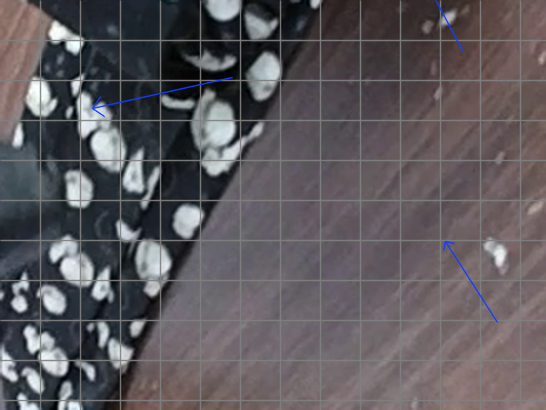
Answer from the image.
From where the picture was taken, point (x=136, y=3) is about 96 mm away.
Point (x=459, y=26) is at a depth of 140 mm.
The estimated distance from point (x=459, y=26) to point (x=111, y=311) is 153 mm.
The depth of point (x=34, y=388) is 276 mm.
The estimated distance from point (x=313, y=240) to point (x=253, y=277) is 27 mm.
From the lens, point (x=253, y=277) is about 204 mm away.
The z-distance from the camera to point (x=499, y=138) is 147 mm.
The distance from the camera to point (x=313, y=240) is 186 mm.
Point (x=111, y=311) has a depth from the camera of 235 mm.
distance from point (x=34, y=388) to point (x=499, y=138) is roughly 217 mm
